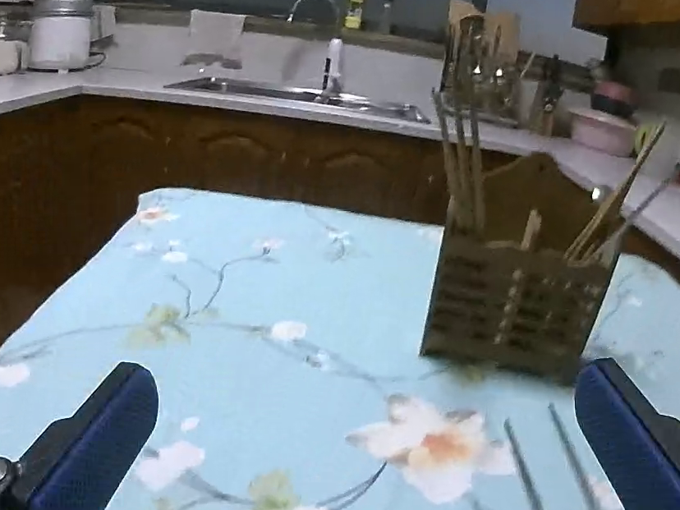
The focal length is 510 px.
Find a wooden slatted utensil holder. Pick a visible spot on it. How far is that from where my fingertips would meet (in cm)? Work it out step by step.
Where the fingertips would meet: at (361, 350), depth ≈ 13.1 cm
Wooden slatted utensil holder: at (512, 303), depth ≈ 39.9 cm
Forward = object depth - fingertip depth = 39.9 - 13.1 = 26.8 cm
Right of the fingertips ≈ 12.3 cm
Down from the fingertips ≈ 3.5 cm
Straight-line distance = √(forward² + right² + down²) = √(26.8² + 12.3² + 3.5²) = 29.7 cm
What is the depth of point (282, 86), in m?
1.838
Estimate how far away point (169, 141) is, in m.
1.405
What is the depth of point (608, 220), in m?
0.406
